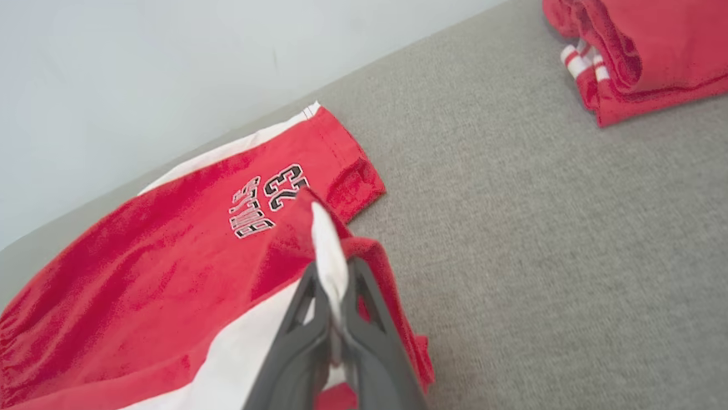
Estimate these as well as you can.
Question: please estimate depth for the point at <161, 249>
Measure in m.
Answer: 0.302

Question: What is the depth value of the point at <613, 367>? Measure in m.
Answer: 0.148

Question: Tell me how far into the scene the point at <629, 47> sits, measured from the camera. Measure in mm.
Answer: 220

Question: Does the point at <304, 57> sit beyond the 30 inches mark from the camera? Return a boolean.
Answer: False

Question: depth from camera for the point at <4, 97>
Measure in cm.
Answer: 56.7

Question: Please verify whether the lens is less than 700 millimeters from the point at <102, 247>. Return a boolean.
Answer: True

